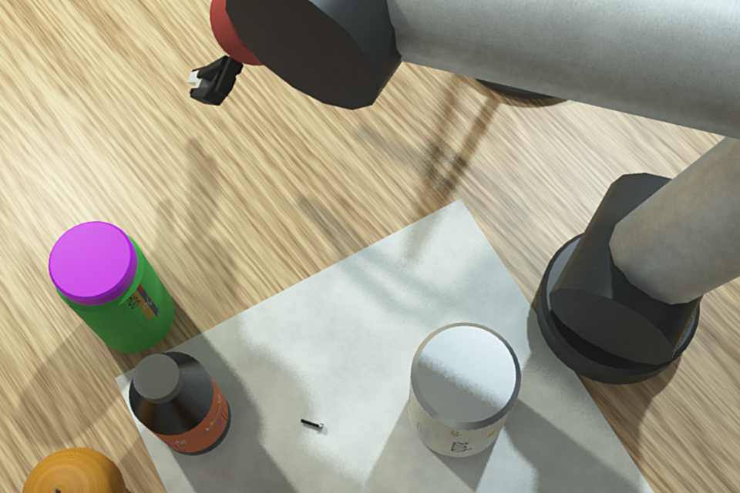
So how much further back is the bottle seen at (179, 403) than the surface at (737, 31), then? Tell me briefly. 0.234m, approximately.
So how much further back is the surface at (354, 121) than the jar seen at (111, 286), then? Tell me briefly. 0.191m, approximately.
Tell me how far into the scene the can seen at (462, 388) sits, measured from the camera. Tell me briefly. That's 0.628m.
What's the range from the camera to the surface at (72, 463)? Tell me briefly. That's 0.664m.
